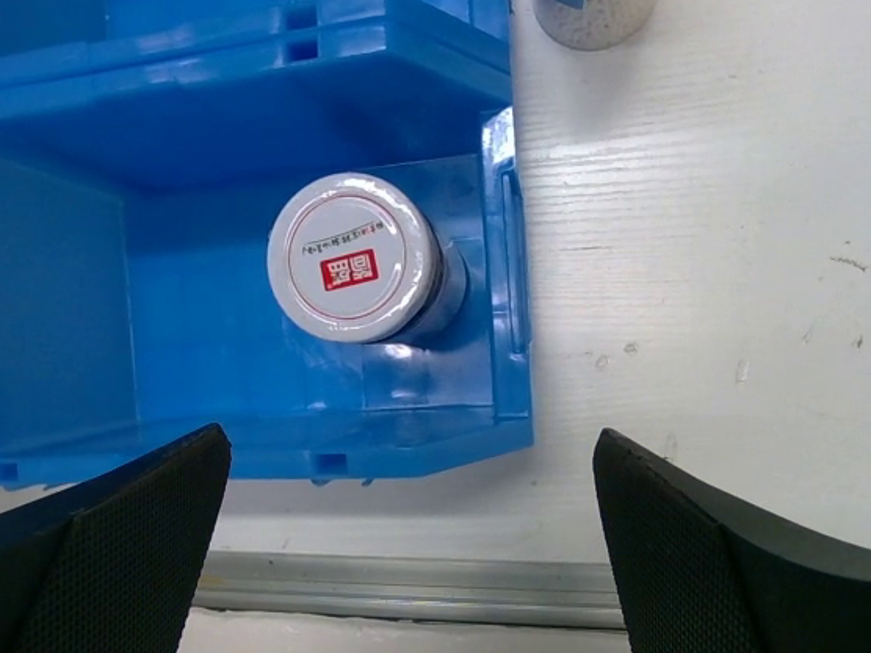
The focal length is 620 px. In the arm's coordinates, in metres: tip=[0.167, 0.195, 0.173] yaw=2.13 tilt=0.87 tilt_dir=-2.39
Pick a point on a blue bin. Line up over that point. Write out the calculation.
Blue bin: at (127, 135)
Going straight down, the gripper lands at: (495, 397)
Error right in the image: about -0.145 m
Error up in the image: about 0.113 m
Image right, in the arm's axes = (cos(yaw), sin(yaw)) = (cos(2.13), sin(2.13)) = (-0.531, 0.848)
Image up, in the arm's axes = (-sin(yaw), cos(yaw)) = (-0.848, -0.531)
Move = error right * image right + error up * image up = -0.145 * (-0.531, 0.848) + 0.113 * (-0.848, -0.531) = (-0.019, -0.183) m
Target = tip + move = (0.167, 0.195) + (-0.019, -0.183) = (0.148, 0.012) m
Distance to move = sqrt((-0.019)^2 + (-0.183)^2) = 0.184 m
Lined up to begin with (within 0.02 m)? 0.184 >= 0.02, so no
